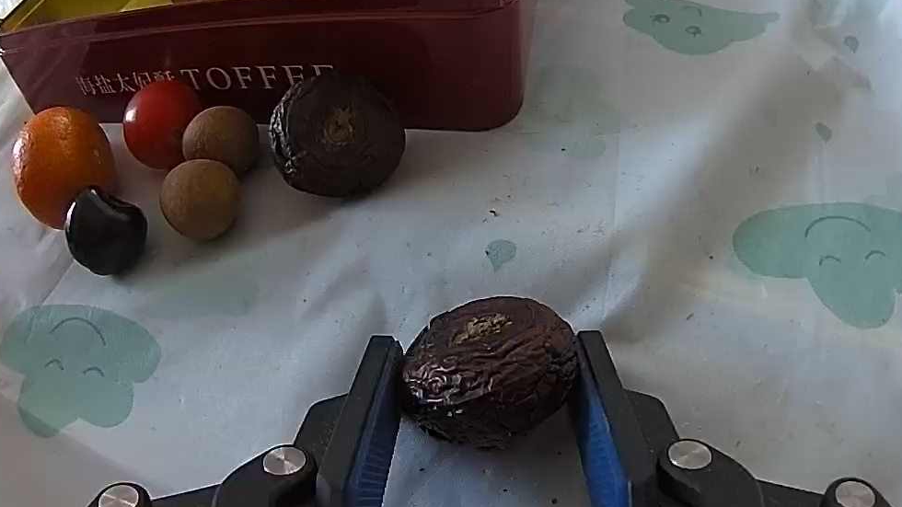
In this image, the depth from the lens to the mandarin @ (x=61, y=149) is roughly 14 centimetres.
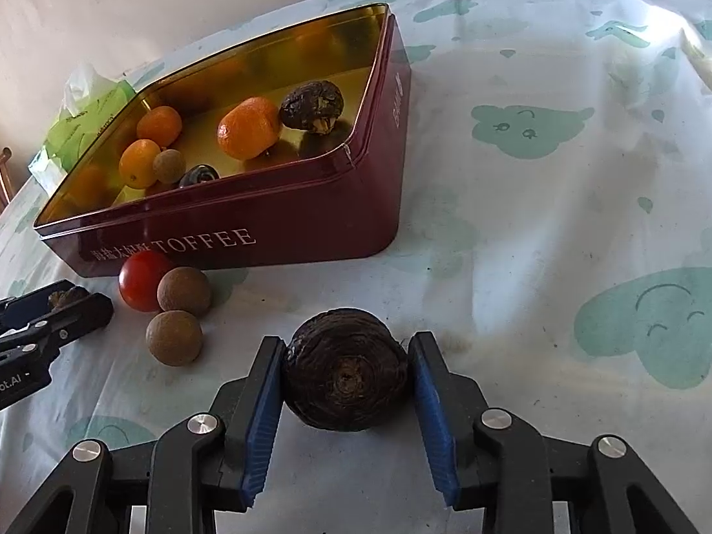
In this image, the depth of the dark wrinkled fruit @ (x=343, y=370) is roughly 10 centimetres.
